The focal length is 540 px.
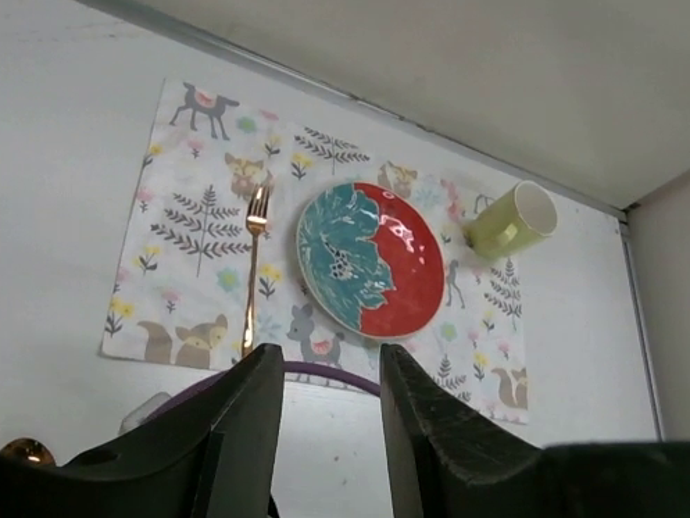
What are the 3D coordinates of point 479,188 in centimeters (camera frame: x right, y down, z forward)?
(21.4, -11.2, 87.1)

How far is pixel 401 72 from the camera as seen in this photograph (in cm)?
78.5

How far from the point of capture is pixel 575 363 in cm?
82.1

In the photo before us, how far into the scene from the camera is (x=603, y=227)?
0.996 m

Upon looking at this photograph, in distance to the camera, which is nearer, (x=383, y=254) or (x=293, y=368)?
(x=293, y=368)

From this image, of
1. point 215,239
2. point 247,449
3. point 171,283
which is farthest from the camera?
point 215,239

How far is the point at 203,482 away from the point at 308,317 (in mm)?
563

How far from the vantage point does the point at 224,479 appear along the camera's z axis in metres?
0.083

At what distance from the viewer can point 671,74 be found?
771 millimetres

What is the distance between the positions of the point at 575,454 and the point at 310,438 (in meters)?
0.580

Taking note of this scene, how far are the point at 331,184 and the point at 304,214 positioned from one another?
0.083m

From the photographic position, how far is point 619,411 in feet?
2.718

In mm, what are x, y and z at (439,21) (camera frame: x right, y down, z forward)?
(120, -302, 709)

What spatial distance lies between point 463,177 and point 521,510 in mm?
855

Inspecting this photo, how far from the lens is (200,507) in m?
0.071

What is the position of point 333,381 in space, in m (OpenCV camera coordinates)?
(-0.013, 0.141, 0.620)

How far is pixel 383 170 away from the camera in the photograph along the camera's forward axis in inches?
30.91

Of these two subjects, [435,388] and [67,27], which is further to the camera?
[67,27]

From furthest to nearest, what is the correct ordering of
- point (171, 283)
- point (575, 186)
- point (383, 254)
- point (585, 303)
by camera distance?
point (575, 186) > point (585, 303) > point (383, 254) > point (171, 283)

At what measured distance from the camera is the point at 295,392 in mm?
593

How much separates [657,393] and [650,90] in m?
0.497

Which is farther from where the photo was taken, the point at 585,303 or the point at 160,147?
the point at 585,303

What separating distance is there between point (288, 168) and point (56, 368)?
359mm
